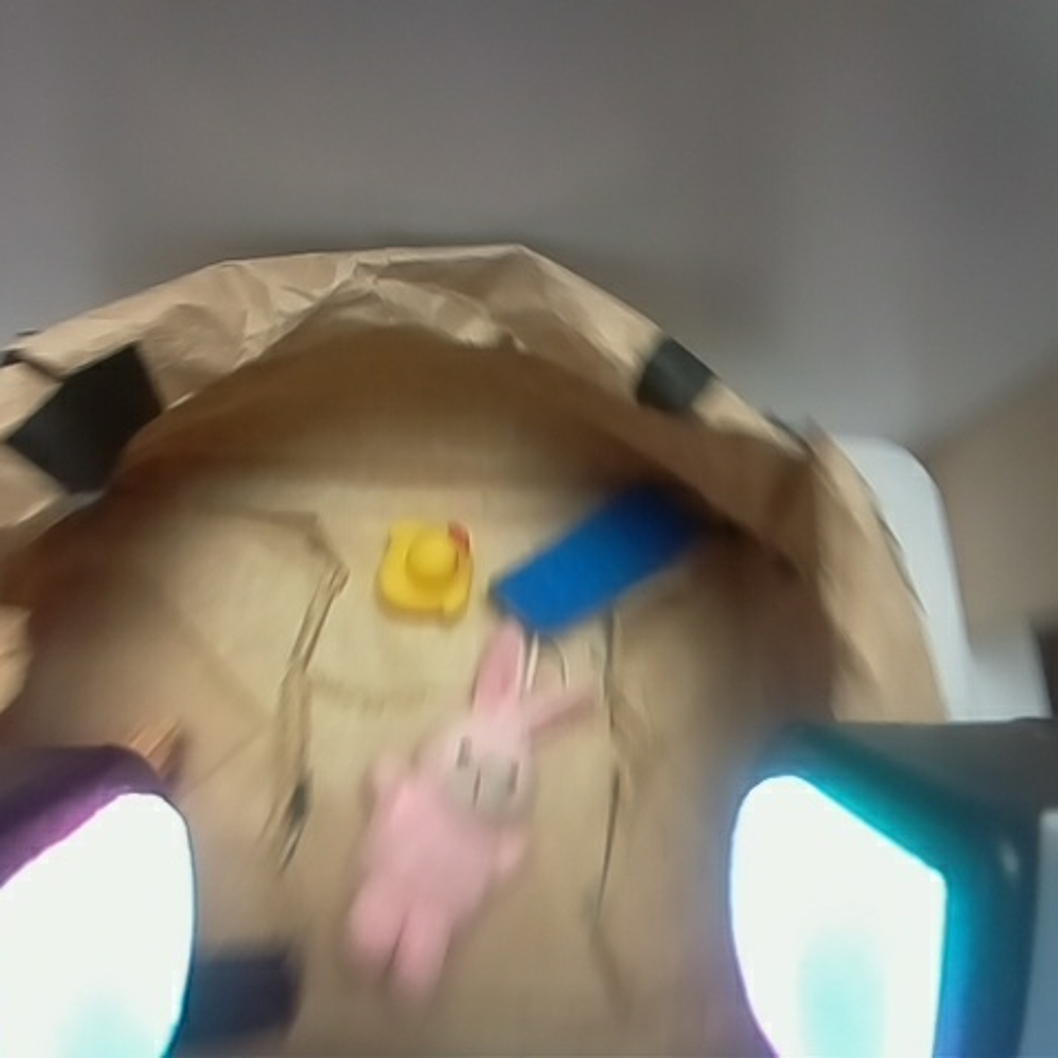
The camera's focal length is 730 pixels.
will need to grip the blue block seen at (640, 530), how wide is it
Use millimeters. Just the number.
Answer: 27
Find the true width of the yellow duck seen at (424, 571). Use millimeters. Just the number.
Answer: 30
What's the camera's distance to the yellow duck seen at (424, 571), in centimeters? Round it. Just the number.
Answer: 24
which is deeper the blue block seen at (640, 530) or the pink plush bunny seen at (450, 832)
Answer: blue block
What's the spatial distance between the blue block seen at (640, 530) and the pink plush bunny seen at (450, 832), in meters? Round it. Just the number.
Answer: 0.12
